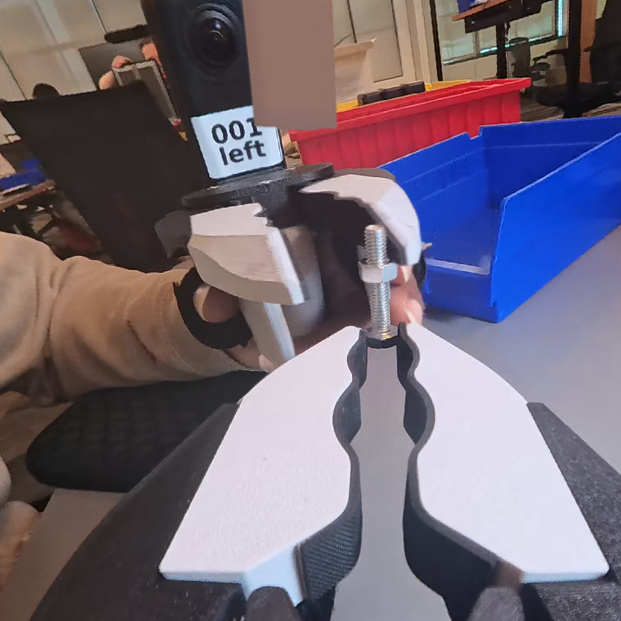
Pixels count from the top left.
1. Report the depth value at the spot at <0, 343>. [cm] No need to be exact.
37 cm
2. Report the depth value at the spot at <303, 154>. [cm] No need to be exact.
79 cm
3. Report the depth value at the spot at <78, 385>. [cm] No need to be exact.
40 cm
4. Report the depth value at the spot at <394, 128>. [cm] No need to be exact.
77 cm
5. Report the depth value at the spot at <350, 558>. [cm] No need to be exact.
7 cm
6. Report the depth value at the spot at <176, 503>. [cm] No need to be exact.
7 cm
